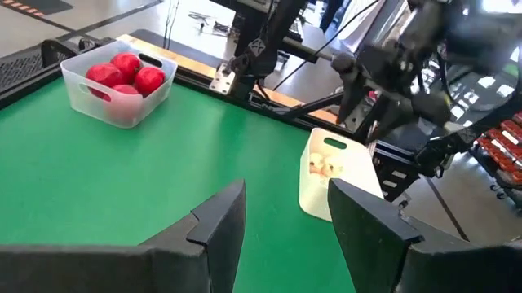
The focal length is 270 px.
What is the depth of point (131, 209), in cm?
38.3
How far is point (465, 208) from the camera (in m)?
2.55
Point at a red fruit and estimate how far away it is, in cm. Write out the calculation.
Position in the image: (126, 61)
Edge pixels: (119, 53), (135, 74)
Apparent size = √((135 - 119)² + (74 - 53)²) = 26 px
Real size ≈ 5.5 cm
Distance from the camera = focal length · real size / apparent size = 270 · 5.5 / 26 = 57.1 cm
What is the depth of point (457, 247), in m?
0.06
